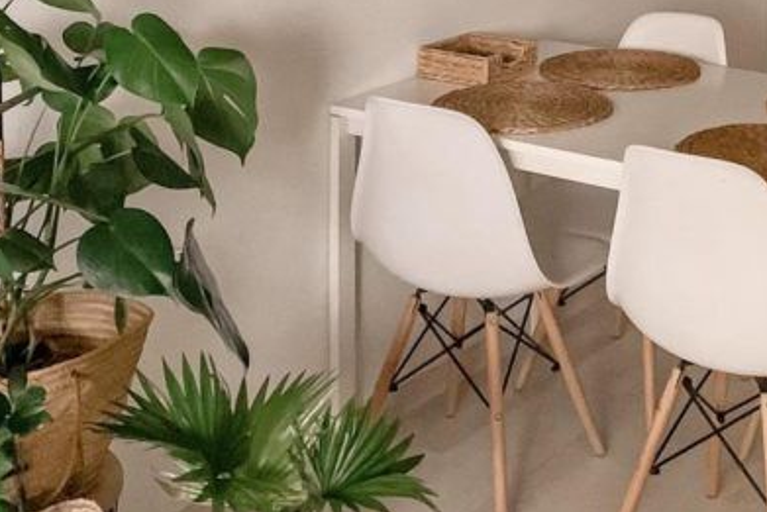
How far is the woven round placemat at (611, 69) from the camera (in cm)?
371.5
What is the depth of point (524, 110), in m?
3.38
